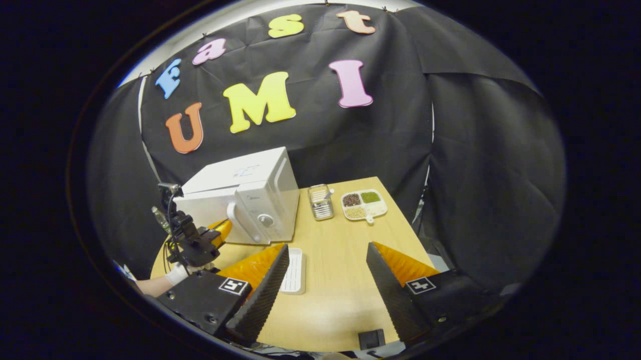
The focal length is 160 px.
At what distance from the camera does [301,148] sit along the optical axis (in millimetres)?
782

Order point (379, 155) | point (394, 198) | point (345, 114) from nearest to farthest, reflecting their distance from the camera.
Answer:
1. point (345, 114)
2. point (379, 155)
3. point (394, 198)

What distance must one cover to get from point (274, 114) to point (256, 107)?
110 mm

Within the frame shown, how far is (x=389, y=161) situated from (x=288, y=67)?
78.1 cm

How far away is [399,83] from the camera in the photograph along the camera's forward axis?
575mm

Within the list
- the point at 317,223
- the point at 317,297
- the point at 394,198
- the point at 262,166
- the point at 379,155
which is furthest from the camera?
the point at 394,198

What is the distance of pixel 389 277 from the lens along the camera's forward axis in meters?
0.08

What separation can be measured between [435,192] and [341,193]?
2.067 feet

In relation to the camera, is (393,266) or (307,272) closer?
(393,266)

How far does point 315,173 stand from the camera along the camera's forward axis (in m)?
0.86

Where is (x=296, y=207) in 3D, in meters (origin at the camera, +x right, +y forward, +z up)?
(-0.107, 0.624, -0.108)

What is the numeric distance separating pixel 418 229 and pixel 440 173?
601 millimetres

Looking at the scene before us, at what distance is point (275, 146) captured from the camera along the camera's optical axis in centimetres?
77.2

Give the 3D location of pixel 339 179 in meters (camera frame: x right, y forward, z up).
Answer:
(0.089, 0.878, 0.030)

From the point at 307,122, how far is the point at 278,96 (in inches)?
8.48

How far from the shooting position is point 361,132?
0.74 metres

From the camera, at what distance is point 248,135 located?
2.395 feet

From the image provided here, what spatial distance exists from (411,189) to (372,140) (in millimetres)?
457

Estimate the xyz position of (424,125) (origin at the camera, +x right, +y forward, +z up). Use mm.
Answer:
(556, 684, 364)

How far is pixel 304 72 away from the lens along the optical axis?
58.0cm

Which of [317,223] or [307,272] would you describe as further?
[317,223]

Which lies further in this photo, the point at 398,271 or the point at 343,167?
the point at 343,167

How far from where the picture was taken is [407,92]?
0.60 metres
